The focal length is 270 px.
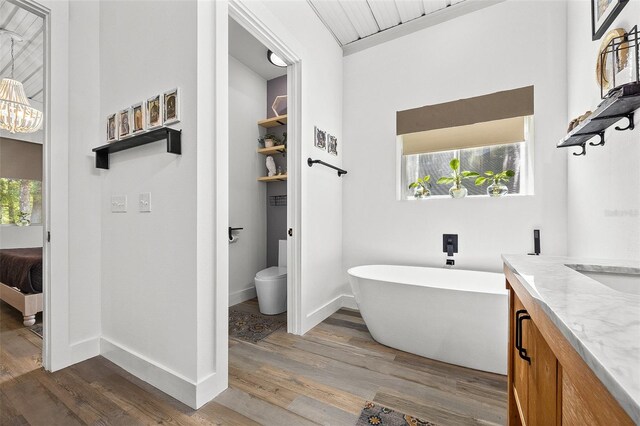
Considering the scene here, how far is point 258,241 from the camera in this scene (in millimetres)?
3422

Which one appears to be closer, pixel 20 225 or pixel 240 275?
pixel 240 275

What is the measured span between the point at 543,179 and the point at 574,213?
364 mm

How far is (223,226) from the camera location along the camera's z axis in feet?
5.09

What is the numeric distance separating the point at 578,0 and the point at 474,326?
2299mm

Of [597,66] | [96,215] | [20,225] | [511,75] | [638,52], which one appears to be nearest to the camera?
[638,52]

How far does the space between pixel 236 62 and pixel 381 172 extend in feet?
6.97

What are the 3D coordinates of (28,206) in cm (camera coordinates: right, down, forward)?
(-411, -9, 382)

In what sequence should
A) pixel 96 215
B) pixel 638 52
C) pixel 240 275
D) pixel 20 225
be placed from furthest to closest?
1. pixel 20 225
2. pixel 240 275
3. pixel 96 215
4. pixel 638 52

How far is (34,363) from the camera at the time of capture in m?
1.79

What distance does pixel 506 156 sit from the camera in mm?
2404

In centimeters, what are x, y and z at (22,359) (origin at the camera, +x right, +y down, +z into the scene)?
(-202, 100, 184)

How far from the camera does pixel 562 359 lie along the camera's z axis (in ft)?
1.48

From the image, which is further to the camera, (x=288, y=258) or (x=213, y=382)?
(x=288, y=258)

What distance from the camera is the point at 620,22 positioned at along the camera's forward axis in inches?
50.8

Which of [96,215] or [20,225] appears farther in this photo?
[20,225]

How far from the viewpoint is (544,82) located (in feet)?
7.17

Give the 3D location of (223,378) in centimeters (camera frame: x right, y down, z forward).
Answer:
(-55, 94, 153)

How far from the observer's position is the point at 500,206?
2.31 meters

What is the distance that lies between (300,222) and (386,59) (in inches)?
77.1

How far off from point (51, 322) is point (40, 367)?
0.32m

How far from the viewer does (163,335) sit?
1.56 m

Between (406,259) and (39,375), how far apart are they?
9.21ft
